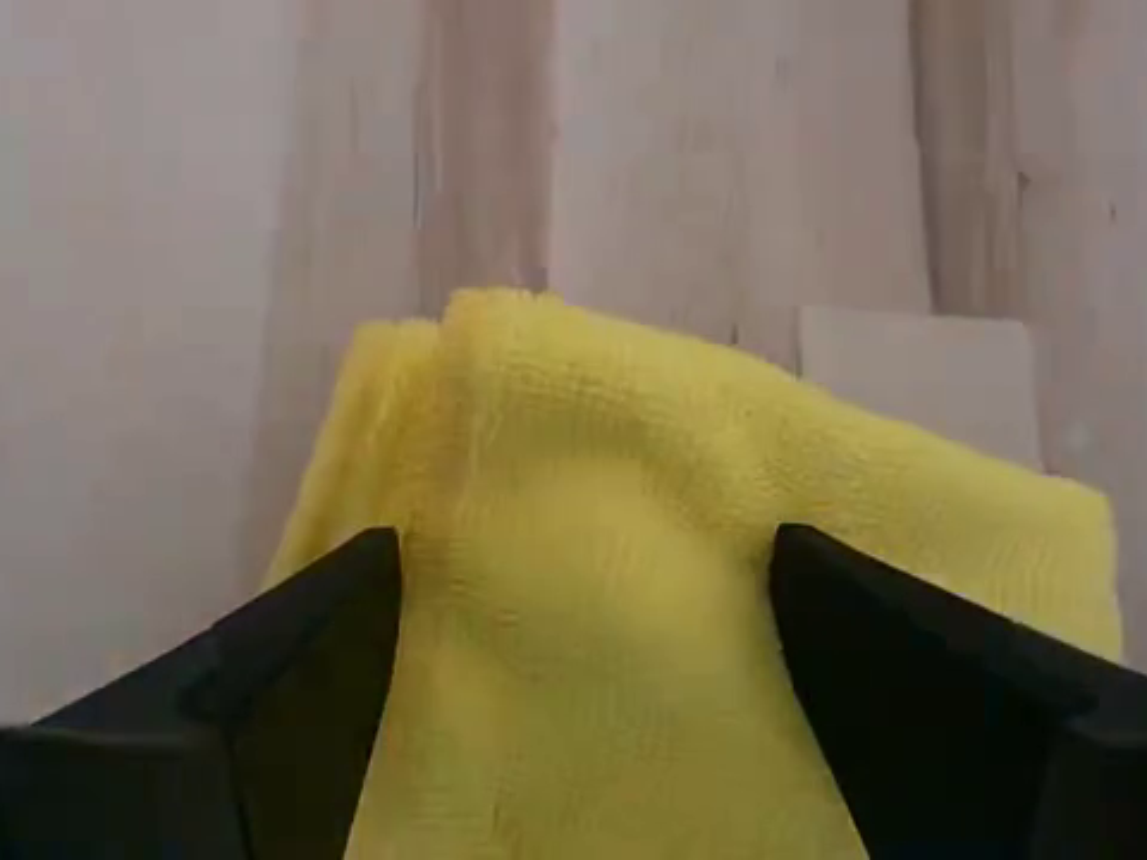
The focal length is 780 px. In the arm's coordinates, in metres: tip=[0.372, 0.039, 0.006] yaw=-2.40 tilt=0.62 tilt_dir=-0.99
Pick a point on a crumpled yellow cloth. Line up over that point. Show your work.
Crumpled yellow cloth: at (691, 550)
Going straight down, the gripper lands at: (596, 564)
Offset right in the image ≈ 0.014 m
Offset up in the image ≈ 0.002 m
Image right, in the arm's axes = (cos(yaw), sin(yaw)) = (cos(-2.40), sin(-2.40)) = (-0.737, -0.675)
Image up, in the arm's axes = (-sin(yaw), cos(yaw)) = (0.675, -0.737)
Move = offset right * image right + offset up * image up = 0.014 * (-0.737, -0.675) + 0.002 * (0.675, -0.737) = (-0.009, -0.011) m
Target = tip + move = (0.372, 0.039) + (-0.009, -0.011) = (0.363, 0.028) m
Length of the move = sqrt((-0.009)^2 + (-0.011)^2) = 0.014 m
Lined up before moving (within 0.02 m)? 0.014 < 0.02, so yes
